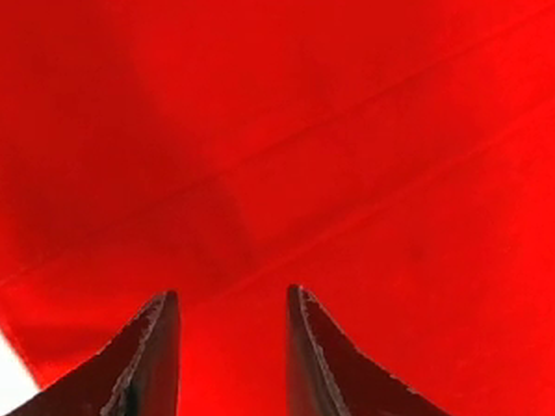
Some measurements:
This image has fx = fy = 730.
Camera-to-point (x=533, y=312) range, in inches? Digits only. 7.6
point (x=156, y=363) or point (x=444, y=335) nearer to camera point (x=156, y=363)
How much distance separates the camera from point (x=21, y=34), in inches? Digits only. 5.5
